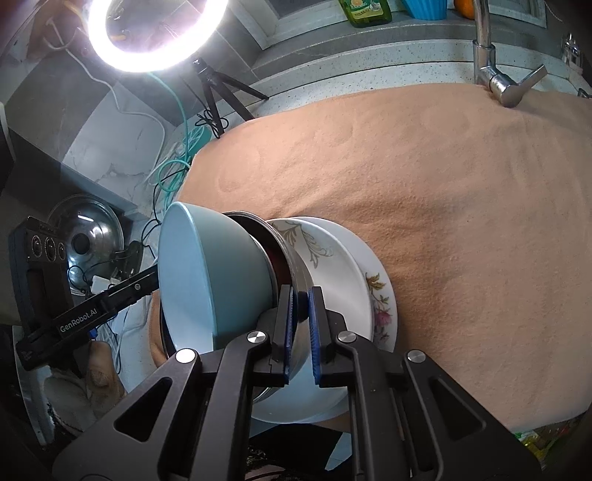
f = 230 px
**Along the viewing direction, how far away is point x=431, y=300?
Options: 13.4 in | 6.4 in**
6.4 in

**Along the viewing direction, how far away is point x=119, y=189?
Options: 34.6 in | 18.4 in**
18.4 in

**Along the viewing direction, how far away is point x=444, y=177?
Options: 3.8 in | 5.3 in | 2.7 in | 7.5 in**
7.5 in

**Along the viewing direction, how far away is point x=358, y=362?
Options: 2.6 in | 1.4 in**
2.6 in

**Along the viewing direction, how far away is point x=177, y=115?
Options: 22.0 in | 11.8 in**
22.0 in

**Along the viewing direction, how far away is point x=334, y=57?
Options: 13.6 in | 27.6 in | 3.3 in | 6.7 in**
13.6 in

